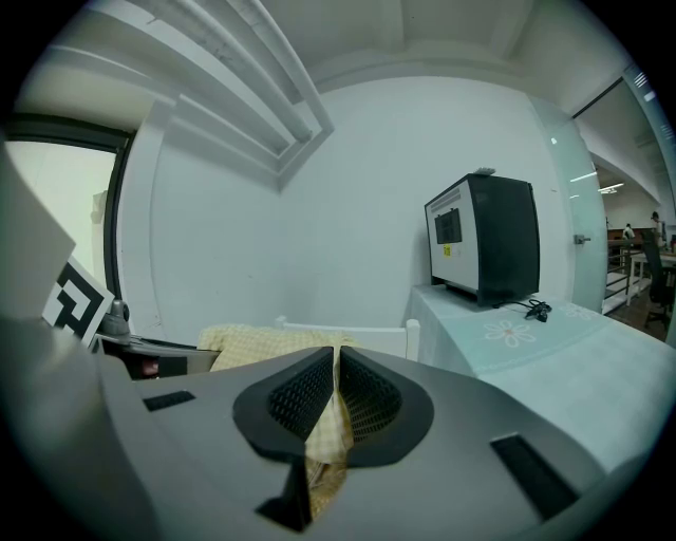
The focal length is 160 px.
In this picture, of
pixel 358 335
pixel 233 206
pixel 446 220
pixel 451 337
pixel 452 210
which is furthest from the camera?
pixel 233 206

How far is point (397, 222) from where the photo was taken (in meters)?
0.989

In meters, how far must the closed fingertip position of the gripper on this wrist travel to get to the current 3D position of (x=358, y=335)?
0.215

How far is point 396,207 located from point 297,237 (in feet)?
2.485

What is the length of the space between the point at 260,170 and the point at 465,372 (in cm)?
149.8

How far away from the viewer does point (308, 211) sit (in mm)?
1165

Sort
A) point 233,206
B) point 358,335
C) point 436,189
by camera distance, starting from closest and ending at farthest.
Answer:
1. point 358,335
2. point 233,206
3. point 436,189

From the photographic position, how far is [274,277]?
1119mm

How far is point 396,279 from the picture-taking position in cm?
102.9

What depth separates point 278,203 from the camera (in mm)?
1225

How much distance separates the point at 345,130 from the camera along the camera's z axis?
1013 millimetres

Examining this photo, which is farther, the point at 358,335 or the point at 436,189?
the point at 436,189

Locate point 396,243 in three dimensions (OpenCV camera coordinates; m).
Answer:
(0.390, -0.171, 1.005)

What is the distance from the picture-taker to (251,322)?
0.874m

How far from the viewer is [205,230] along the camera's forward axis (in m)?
0.641

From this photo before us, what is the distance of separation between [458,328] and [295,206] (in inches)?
49.55

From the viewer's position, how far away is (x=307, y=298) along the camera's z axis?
4.039 ft

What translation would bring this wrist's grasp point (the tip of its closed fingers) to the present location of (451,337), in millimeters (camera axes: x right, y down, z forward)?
(320, 133, 256)

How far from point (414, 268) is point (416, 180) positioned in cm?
59.5

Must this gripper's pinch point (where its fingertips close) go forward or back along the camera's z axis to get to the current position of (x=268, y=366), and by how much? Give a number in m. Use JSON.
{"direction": "back", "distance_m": 0.032}

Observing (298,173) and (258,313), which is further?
(298,173)

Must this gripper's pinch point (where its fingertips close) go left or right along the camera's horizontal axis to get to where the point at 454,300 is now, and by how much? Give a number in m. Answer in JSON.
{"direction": "right", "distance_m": 0.524}

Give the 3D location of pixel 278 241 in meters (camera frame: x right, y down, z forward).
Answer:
(-0.462, -0.220, 1.199)

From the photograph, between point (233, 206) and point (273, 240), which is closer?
point (233, 206)

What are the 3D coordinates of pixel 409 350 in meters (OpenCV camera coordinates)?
(0.155, 0.174, 0.305)

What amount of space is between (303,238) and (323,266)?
272mm

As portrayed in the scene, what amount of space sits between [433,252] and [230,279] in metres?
1.114
